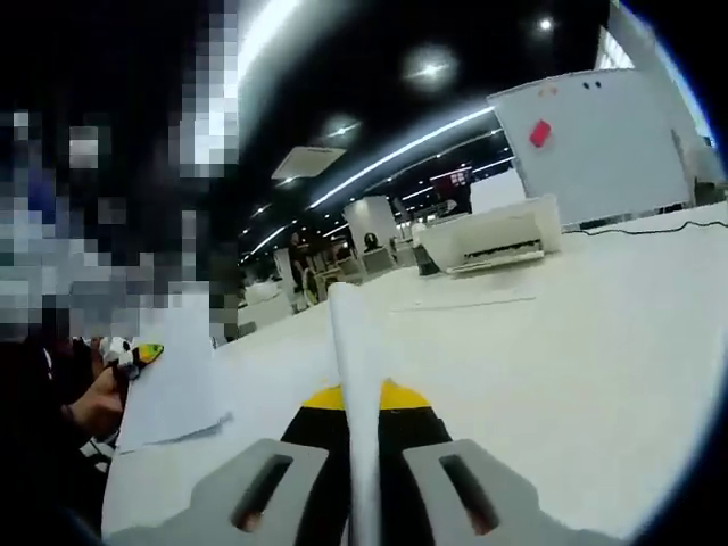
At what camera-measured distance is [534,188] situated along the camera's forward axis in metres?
0.693

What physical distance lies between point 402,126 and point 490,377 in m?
3.898

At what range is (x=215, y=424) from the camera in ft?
0.623

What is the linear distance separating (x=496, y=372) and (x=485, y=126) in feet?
16.799

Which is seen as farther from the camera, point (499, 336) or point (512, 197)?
point (512, 197)

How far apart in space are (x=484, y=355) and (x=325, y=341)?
28.9 centimetres

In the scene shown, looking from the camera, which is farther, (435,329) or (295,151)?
(295,151)

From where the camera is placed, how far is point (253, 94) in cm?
170.1

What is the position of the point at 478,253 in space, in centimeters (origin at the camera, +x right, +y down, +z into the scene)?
(33.3, -6.8, 65.1)

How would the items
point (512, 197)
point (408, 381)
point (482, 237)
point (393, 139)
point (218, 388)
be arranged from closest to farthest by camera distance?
point (408, 381) < point (218, 388) < point (482, 237) < point (512, 197) < point (393, 139)

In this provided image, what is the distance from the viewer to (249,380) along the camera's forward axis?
1.042 ft

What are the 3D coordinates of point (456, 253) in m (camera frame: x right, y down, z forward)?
(0.269, -0.067, 0.669)

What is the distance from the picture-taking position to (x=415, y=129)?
3328mm

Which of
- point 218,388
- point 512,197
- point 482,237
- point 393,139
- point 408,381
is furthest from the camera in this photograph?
point 393,139

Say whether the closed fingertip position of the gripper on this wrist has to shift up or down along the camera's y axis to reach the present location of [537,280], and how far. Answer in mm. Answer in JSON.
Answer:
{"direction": "up", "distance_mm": 47}

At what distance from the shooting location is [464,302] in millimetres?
389

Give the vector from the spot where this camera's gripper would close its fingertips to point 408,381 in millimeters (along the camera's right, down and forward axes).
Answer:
(31, 47, 87)

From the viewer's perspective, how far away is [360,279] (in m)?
3.836

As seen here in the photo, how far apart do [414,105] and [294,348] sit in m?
3.471

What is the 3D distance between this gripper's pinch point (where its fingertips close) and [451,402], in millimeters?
79

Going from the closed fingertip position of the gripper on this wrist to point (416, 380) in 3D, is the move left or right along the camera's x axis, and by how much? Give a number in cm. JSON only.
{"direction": "right", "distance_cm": 3.8}

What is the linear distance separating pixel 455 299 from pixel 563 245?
41.7cm

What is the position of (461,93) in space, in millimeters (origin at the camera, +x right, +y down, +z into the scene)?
(1358, -2583, 2461)

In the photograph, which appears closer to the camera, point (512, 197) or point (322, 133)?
point (512, 197)

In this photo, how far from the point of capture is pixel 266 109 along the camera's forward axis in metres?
2.019

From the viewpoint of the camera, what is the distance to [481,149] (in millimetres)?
4421

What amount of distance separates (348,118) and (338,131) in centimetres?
26.9
